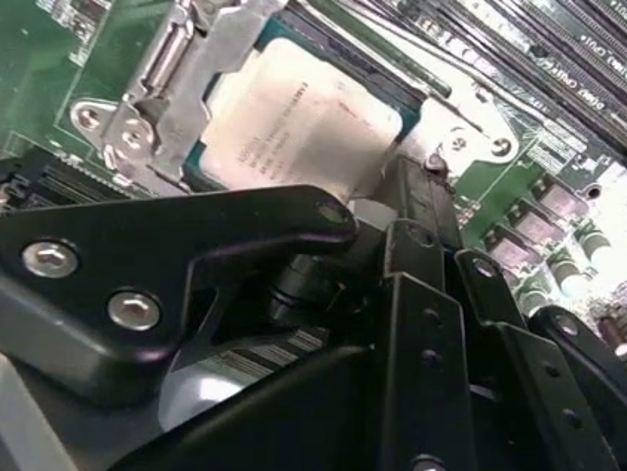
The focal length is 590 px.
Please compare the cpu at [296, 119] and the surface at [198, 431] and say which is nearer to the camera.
The surface at [198, 431]
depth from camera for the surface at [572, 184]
16.2cm
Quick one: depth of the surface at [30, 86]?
15.7cm
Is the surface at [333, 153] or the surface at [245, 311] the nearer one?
The surface at [245, 311]
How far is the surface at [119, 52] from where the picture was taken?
15.1cm
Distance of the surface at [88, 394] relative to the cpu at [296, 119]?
9.2cm
